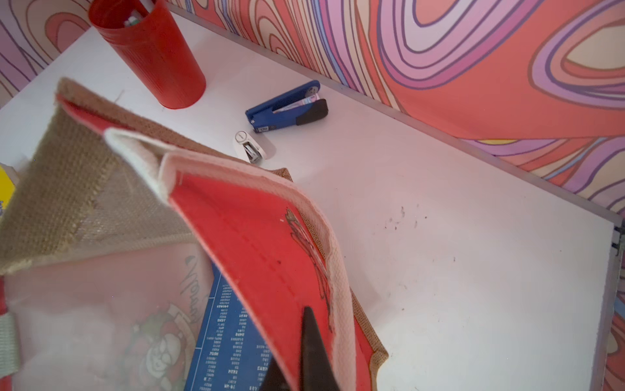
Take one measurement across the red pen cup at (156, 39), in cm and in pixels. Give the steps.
Physical size ≈ 10.1 cm
Endpoints: (128, 65), (176, 23)
Size in pixels = √((176 − 128)² + (65 − 23)²) = 64 px
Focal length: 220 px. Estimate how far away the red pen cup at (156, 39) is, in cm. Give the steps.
Depth = focal length × physical size / size in pixels = 220 × 10.1 / 64 = 34.7 cm
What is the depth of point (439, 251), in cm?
35.3
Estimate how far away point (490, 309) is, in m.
0.326
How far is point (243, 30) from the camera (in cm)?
51.6
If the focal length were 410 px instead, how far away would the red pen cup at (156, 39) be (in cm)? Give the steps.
Depth = focal length × physical size / size in pixels = 410 × 10.1 / 64 = 64.7 cm
